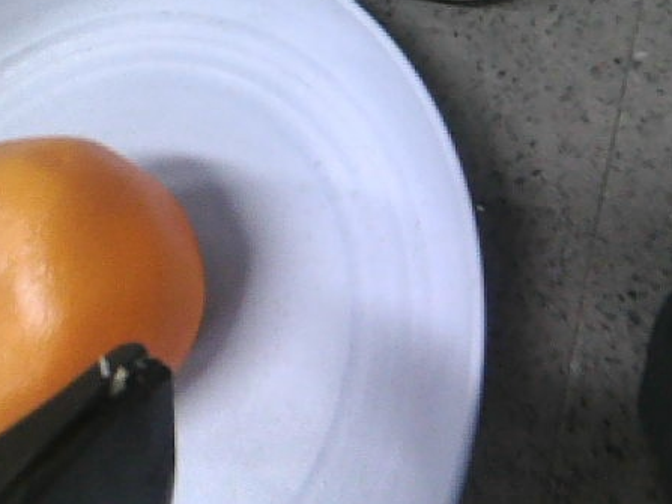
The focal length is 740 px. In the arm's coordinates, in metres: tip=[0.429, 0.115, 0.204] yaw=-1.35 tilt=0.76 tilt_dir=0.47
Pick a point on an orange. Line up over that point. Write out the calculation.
Orange: at (54, 255)
Spot straight below the gripper: (456, 414)
Offset right in the image ≈ -0.080 m
Offset up in the image ≈ 0.033 m
Image right, in the arm's axes = (cos(yaw), sin(yaw)) = (cos(-1.35), sin(-1.35)) = (0.219, -0.976)
Image up, in the arm's axes = (-sin(yaw), cos(yaw)) = (0.976, 0.219)
Move = offset right × image right + offset up × image up = -0.080 × (0.219, -0.976) + 0.033 × (0.976, 0.219) = (0.015, 0.085) m
Goal = tip + move = (0.429, 0.115) + (0.015, 0.085) = (0.444, 0.200) m
Distance to move = √(0.015² + 0.085²) = 0.086 m
Lined up before moving (within 0.02 m)? 0.086 ≥ 0.02, so no
